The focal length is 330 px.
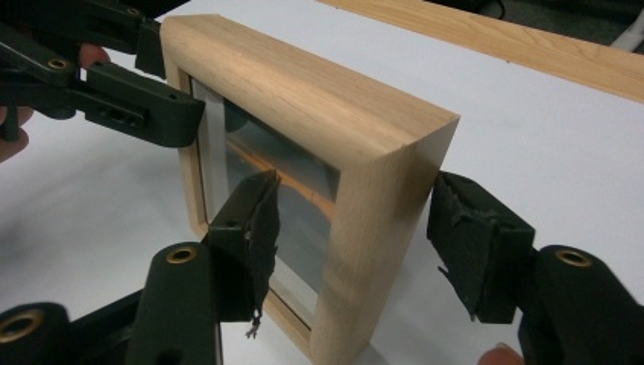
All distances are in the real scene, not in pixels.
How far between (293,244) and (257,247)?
41 mm

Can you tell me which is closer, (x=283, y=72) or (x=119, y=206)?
(x=283, y=72)

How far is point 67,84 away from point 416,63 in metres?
0.26

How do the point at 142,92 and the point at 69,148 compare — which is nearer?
the point at 142,92

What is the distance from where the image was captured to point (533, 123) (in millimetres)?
229

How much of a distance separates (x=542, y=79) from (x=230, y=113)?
0.26 metres

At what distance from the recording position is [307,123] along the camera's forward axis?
7.9 centimetres

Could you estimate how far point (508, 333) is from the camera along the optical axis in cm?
15.3

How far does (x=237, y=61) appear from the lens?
9.4cm

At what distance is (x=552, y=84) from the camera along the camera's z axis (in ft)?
0.82

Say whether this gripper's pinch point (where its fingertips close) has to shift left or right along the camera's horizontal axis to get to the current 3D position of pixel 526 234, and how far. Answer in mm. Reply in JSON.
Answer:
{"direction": "right", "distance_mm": 32}

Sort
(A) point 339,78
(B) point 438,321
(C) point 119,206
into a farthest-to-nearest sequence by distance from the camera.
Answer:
(C) point 119,206, (B) point 438,321, (A) point 339,78

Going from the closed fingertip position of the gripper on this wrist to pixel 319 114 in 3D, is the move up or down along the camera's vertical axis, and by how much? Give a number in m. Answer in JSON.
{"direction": "up", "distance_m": 0.022}

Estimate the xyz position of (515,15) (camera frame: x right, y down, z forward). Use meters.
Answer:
(0.834, -0.713, 1.407)

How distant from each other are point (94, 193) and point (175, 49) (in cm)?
18.9

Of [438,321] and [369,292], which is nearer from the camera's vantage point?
[369,292]

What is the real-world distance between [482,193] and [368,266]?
3.4cm

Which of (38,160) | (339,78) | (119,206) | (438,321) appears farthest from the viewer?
(38,160)

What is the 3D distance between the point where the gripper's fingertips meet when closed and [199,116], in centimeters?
6.2

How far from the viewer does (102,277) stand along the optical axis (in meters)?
0.20

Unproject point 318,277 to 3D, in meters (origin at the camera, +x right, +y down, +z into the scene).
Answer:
(-0.001, 0.032, 0.110)

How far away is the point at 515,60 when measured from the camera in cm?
30.8

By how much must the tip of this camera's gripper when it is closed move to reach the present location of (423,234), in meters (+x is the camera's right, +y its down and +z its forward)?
(0.050, 0.024, 0.078)

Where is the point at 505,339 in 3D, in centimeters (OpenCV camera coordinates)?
(8.5, 7.3, 15.2)

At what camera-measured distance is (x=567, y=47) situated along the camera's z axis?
0.31m

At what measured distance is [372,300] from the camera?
0.10m
